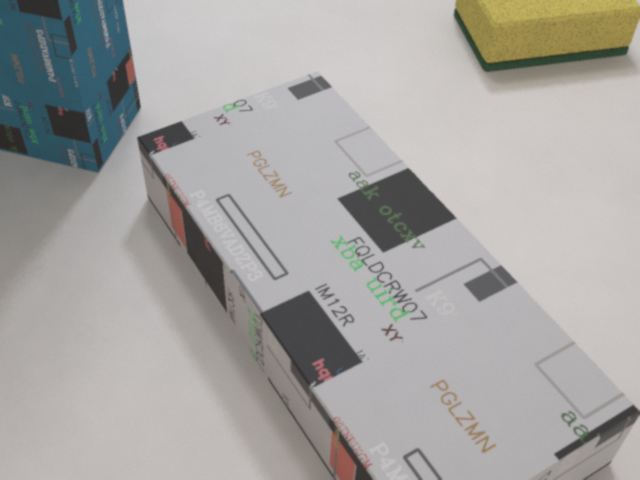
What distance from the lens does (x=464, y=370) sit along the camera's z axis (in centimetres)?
33.0

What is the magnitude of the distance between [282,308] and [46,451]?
0.111 m

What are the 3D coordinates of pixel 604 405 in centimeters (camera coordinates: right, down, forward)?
(10.5, 6.1, 32.2)

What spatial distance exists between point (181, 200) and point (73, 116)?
8.4 centimetres

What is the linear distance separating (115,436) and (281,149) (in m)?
0.148

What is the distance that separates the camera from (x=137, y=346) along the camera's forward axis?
15.11 inches

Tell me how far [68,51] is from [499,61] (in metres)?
0.250

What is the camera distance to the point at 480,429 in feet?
1.029

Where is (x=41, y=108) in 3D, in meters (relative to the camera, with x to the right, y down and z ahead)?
(-0.137, -0.065, 0.428)

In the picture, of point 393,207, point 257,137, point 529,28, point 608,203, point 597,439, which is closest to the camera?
point 597,439

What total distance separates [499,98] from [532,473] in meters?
0.258

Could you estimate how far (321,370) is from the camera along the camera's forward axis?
32.8 centimetres

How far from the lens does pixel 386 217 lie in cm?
38.0

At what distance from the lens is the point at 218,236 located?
37.0 cm

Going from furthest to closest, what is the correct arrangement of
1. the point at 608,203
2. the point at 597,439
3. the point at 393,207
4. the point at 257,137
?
the point at 608,203
the point at 257,137
the point at 393,207
the point at 597,439

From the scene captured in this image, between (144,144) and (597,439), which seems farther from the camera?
(144,144)

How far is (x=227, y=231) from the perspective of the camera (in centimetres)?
37.2

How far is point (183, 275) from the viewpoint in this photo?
410 millimetres

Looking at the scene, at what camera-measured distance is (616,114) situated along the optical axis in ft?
1.622

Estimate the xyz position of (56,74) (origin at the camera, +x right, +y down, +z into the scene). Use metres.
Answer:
(-0.123, -0.077, 0.407)

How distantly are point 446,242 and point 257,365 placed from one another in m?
0.097

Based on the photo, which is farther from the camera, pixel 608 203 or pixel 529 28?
pixel 529 28

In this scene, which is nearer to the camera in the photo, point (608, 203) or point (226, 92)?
point (608, 203)
